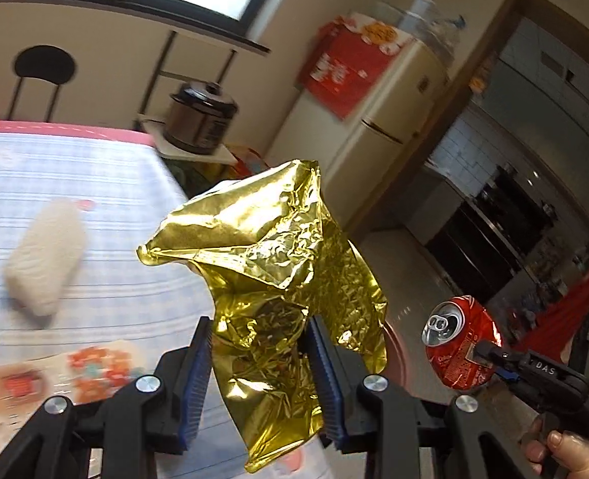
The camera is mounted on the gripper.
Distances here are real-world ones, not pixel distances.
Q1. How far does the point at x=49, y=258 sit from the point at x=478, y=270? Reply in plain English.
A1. The distance separating the point at x=478, y=270 and the point at x=49, y=258 is roughly 333.2 cm.

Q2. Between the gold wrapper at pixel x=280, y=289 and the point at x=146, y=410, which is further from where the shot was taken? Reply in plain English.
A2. Of the two, the point at x=146, y=410 and the gold wrapper at pixel x=280, y=289, the farther is the gold wrapper at pixel x=280, y=289.

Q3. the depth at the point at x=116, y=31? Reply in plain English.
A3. Looking through the camera, the point at x=116, y=31 is about 91.1 cm away.

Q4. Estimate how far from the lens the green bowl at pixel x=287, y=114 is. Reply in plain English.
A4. I don't see a green bowl.

